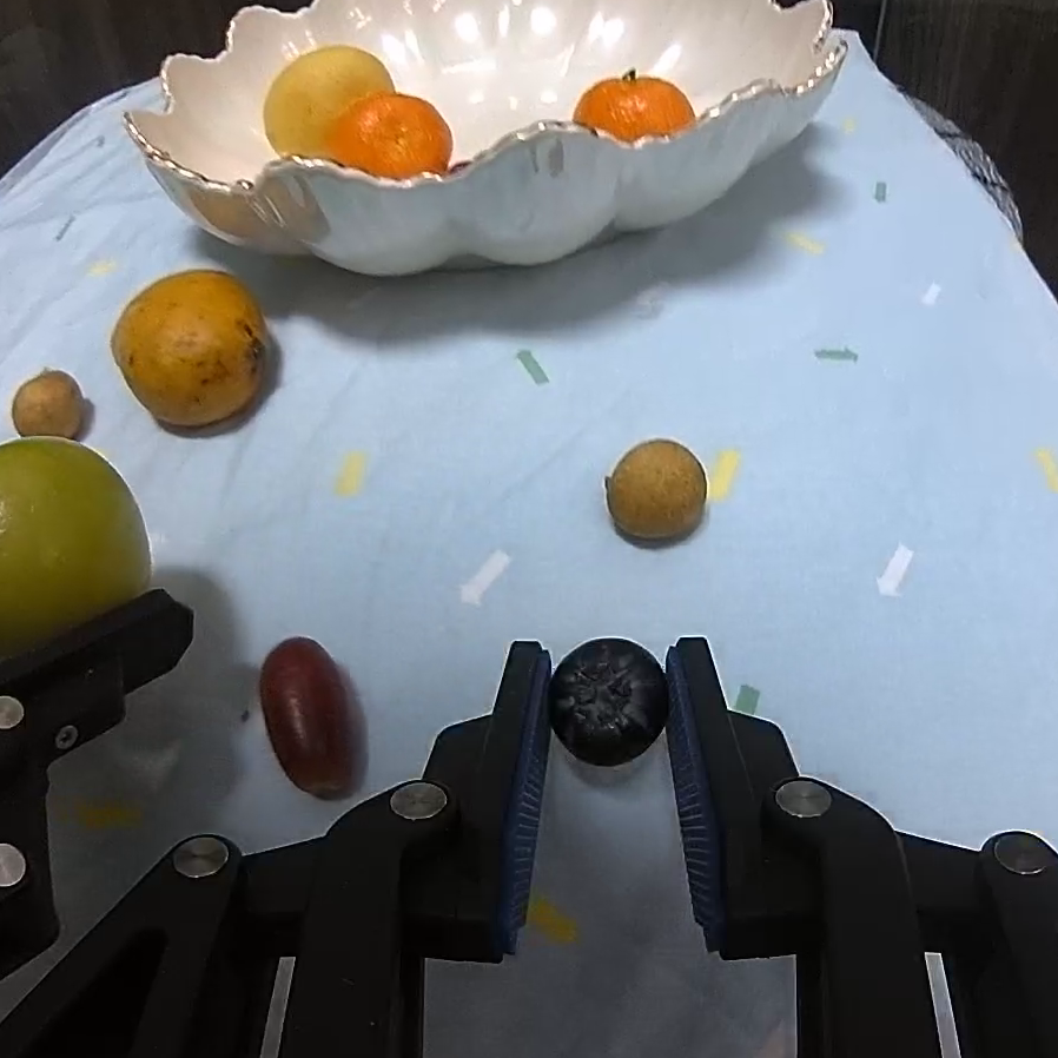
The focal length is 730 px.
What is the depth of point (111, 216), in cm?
28.4
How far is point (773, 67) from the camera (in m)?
0.266
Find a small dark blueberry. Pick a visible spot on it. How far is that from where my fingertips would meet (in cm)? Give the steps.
Where the fingertips would meet: at (612, 673), depth ≈ 12.9 cm
Small dark blueberry: at (607, 698), depth ≈ 11.4 cm
Ahead = object depth - fingertip depth = 11.4 - 12.9 = -1.5 cm
Right of the fingertips ≈ -0.1 cm
Down from the fingertips ≈ 0.0 cm
Distance = √(ahead² + right² + down²) = √((-1.5)² + (-0.1)² + 0.0²) = 1.5 cm
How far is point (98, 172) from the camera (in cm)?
31.7
